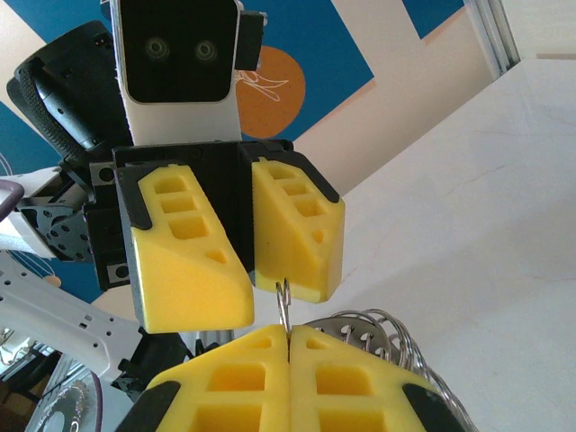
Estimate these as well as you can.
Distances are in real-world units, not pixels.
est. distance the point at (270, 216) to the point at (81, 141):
14 centimeters
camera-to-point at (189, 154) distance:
15 centimeters
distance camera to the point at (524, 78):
60 centimeters
